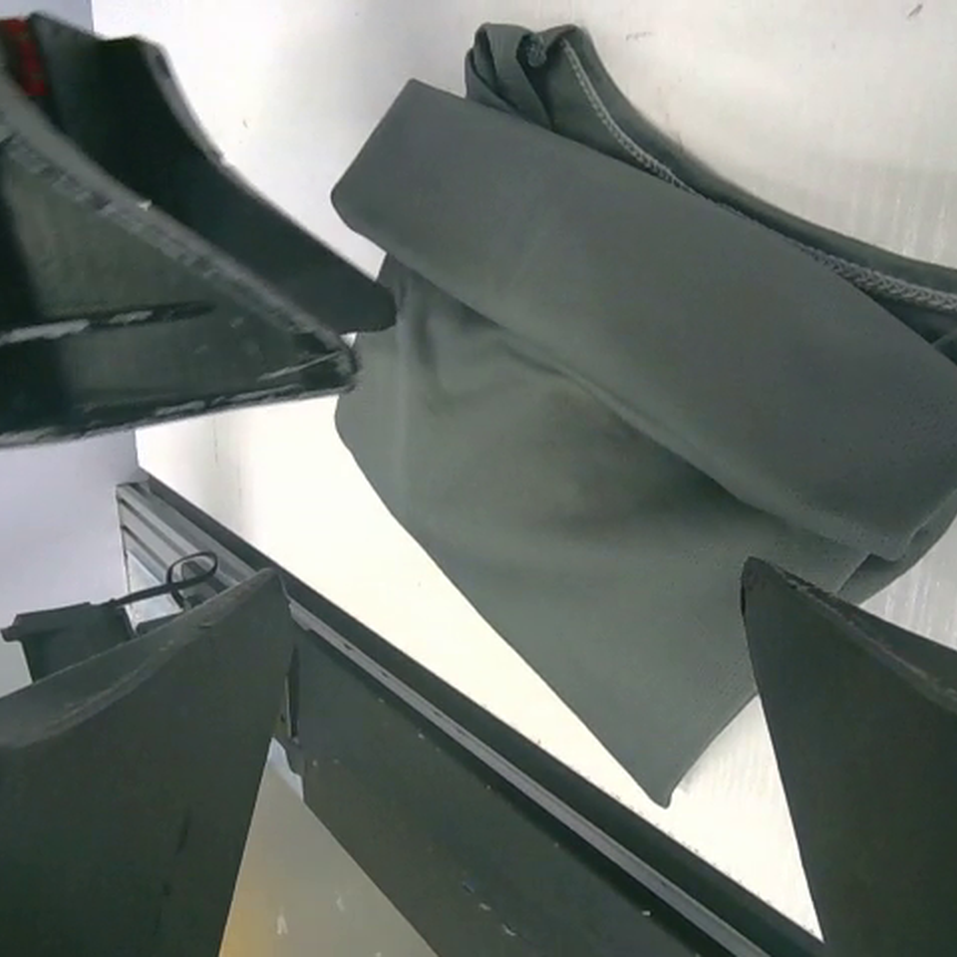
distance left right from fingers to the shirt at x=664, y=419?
Right 4.4 cm.
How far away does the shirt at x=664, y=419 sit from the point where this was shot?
~22.6 cm.
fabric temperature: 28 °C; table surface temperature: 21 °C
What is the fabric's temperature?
28 °C
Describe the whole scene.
A dark grey piece of clothing lies partly folded on a white surface with a dark metal frame along its edge. Dark gripper fingers come in from the lower left and lower right. Another dark, worn-edged gripper-like part reaches in from the upper left.
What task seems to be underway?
Folding a garment
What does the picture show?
A robot gripper's view of a dark grey garment partly folded on a white surface.
